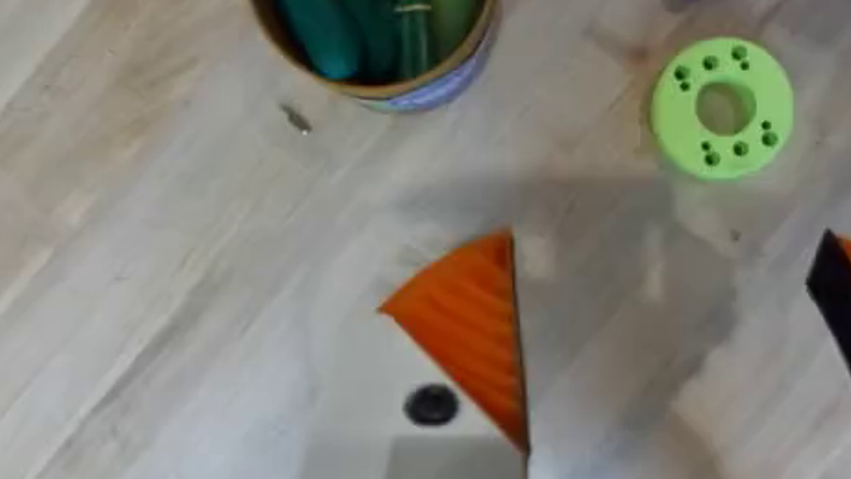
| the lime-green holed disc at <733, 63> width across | 8.7 cm |
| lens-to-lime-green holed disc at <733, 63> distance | 41.9 cm |
